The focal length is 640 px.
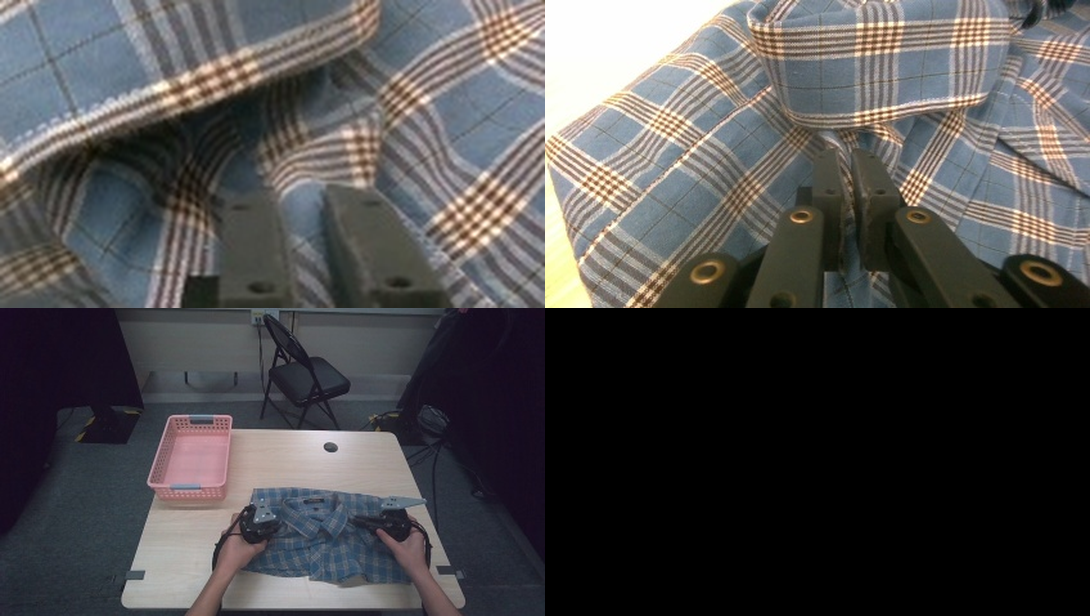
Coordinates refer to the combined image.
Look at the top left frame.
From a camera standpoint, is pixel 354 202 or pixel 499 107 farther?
pixel 499 107

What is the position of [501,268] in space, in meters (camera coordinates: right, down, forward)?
(0.043, 0.022, 0.122)

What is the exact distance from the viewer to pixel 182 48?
98mm

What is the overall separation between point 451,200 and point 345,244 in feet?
0.19

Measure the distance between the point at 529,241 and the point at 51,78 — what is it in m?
0.10

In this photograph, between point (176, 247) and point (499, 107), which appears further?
point (499, 107)

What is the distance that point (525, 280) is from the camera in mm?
120

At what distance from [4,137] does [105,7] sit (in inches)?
1.13

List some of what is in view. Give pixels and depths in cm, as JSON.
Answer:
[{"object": "collar", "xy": [123, 27], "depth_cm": 10.0}]

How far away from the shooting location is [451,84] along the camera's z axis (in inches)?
6.32

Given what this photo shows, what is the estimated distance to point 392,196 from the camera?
0.14 meters

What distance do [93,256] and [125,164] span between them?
1.6 centimetres

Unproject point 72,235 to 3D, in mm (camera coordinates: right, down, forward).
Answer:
(-33, 13, 103)

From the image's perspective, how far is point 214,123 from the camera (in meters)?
0.13

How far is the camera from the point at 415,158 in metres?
0.15

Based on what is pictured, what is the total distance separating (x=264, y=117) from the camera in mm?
128

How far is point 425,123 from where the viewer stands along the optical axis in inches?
6.05
